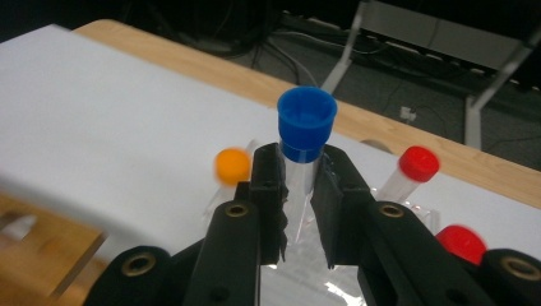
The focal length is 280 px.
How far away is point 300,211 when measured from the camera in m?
0.09

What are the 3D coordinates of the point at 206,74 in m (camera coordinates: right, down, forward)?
(-0.103, -0.126, 0.447)

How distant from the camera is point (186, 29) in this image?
147.3 centimetres

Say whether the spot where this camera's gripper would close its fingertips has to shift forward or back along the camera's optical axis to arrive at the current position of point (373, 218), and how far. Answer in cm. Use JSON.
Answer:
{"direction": "back", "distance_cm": 4.5}

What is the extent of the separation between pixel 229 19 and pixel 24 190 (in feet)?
4.54

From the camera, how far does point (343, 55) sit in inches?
62.61

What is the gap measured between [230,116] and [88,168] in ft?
0.55

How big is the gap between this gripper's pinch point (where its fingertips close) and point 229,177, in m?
0.05

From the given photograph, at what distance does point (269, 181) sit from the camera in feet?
0.26

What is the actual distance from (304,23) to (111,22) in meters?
1.70

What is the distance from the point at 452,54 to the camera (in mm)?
1410

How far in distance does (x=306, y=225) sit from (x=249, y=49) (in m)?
1.71

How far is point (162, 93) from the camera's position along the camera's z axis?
1.221 feet

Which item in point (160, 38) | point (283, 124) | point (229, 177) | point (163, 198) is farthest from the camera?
point (160, 38)

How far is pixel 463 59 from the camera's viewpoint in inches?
55.09

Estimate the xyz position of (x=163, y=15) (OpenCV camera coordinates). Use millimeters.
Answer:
(-545, -703, 1416)

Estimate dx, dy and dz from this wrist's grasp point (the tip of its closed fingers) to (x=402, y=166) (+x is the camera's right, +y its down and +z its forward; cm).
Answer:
(7.2, 0.2, 5.6)

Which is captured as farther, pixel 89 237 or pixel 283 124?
pixel 89 237

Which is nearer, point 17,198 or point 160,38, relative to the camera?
point 17,198

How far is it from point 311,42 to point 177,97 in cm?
166.4

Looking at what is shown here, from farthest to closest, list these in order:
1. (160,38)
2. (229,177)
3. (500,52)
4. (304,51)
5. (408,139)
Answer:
1. (304,51)
2. (500,52)
3. (160,38)
4. (408,139)
5. (229,177)

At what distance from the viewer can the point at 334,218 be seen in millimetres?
79

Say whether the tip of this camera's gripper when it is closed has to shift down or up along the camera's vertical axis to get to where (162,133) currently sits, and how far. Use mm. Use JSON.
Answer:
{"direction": "up", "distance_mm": 29}

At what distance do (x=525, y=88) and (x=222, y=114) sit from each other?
2156mm

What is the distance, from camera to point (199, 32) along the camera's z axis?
147.3 cm

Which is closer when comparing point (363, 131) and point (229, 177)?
point (229, 177)

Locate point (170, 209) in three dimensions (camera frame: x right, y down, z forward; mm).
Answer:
(-94, 54, 262)
